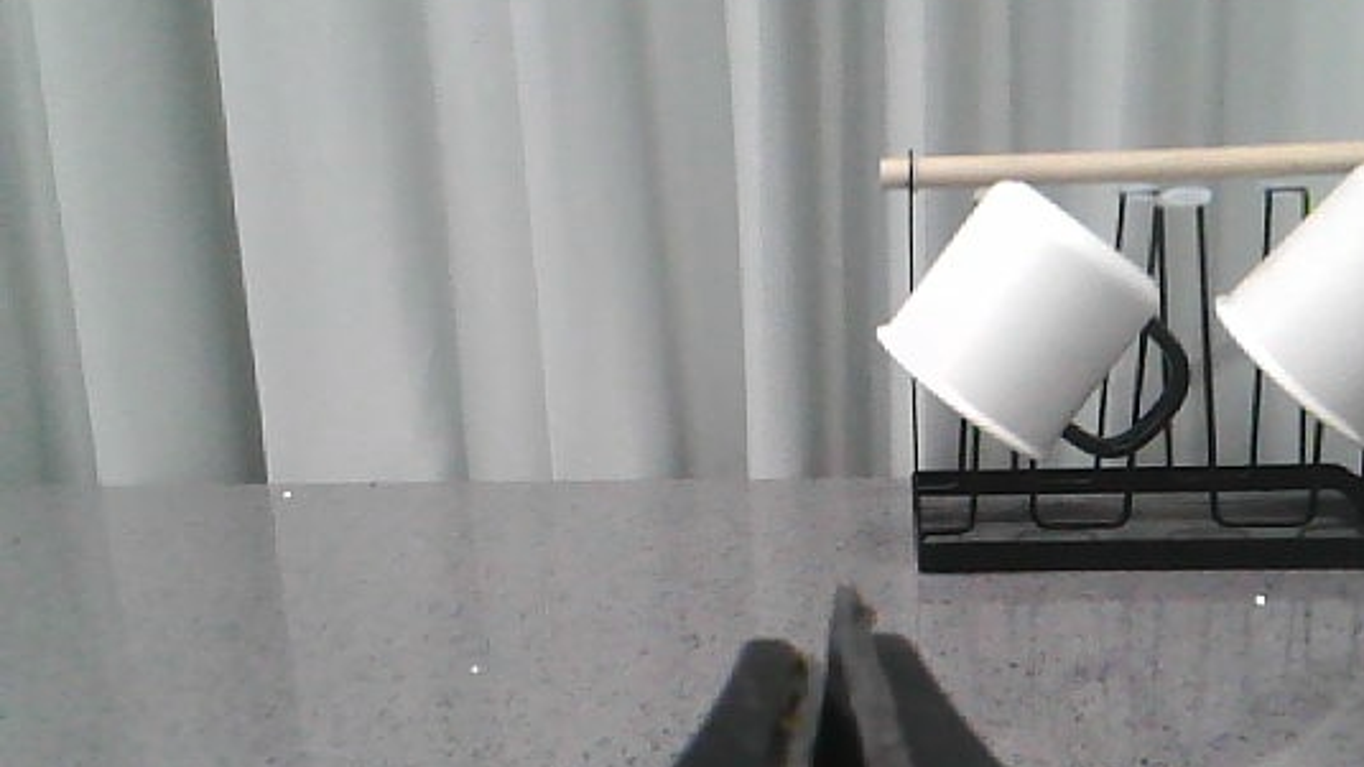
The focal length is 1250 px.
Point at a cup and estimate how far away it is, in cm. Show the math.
Location: (1028, 307)
Edges: (939, 255), (1158, 427)
Apparent size = √((1158 - 939)² + (427 - 255)²) = 278 px
Actual size ≈ 12.4 cm
Distance = focal length × actual size / apparent size = 1250 × 12.4 / 278 = 55.8 cm
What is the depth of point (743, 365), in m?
0.735
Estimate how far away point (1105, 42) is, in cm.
67.1
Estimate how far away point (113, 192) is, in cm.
72.5
